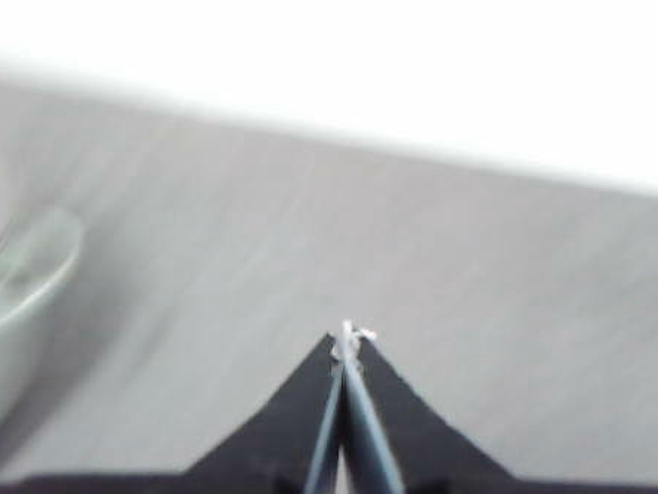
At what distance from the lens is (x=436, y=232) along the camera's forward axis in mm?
662

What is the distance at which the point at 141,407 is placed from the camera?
467 millimetres

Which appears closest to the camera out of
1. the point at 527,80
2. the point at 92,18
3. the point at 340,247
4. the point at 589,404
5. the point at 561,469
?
the point at 561,469

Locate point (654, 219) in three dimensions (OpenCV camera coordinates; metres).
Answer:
(0.358, -0.030, 0.726)

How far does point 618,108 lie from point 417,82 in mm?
220

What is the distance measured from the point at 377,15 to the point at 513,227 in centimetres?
26.6

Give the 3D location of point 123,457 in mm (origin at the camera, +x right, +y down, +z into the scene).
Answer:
(-131, 135, 438)

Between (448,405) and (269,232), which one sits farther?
(269,232)

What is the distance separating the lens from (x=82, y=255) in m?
0.57

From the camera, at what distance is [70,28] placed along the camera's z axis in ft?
2.59

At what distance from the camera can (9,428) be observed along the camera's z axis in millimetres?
445

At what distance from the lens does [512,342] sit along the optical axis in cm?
56.0

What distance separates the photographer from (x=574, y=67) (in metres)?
0.69

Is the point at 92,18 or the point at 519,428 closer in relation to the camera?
the point at 519,428

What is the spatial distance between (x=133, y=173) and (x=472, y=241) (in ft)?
1.13

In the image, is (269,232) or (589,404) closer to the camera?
(589,404)

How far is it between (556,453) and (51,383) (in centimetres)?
36.0

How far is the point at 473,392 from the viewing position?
51.6cm

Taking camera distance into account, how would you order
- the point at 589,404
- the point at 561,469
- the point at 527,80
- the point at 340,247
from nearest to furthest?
the point at 561,469
the point at 589,404
the point at 340,247
the point at 527,80

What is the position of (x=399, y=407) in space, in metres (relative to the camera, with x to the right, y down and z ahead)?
(0.010, 0.023, 0.097)

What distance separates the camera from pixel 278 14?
722 mm

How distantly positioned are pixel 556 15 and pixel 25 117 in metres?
0.56

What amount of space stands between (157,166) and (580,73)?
0.45 m
